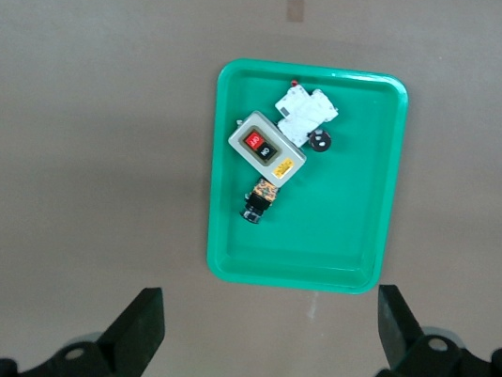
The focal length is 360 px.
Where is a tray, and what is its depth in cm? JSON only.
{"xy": [318, 240], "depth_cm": 57.1}
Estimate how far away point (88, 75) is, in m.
0.523
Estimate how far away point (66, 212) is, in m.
0.567
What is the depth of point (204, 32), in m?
0.510
